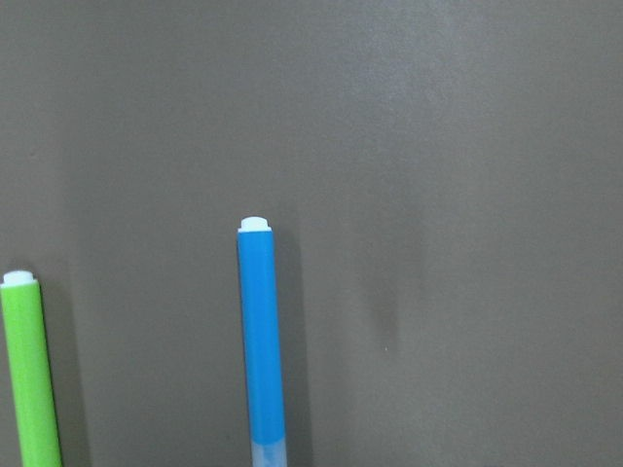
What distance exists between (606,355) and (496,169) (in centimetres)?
9.8

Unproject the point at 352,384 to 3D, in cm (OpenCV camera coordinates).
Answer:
(1.9, 6.9, 20.4)

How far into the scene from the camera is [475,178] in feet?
0.667

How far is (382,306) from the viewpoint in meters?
0.204

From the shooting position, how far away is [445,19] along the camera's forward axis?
0.204 m

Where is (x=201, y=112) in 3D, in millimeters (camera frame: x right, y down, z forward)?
(-51, -55, 206)

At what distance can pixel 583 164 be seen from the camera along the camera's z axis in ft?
0.665

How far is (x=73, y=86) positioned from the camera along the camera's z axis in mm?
207

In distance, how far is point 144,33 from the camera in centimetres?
20.7

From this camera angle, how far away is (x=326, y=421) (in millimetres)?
204

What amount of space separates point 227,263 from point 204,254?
11mm

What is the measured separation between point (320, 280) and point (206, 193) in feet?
0.216

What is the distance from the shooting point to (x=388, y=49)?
205 mm

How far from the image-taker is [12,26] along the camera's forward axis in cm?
20.8

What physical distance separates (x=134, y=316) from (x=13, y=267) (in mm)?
61

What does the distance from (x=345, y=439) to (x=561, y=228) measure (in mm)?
137

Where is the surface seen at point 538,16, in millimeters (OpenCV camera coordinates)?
(103, -98, 204)

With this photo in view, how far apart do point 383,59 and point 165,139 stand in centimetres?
10.6
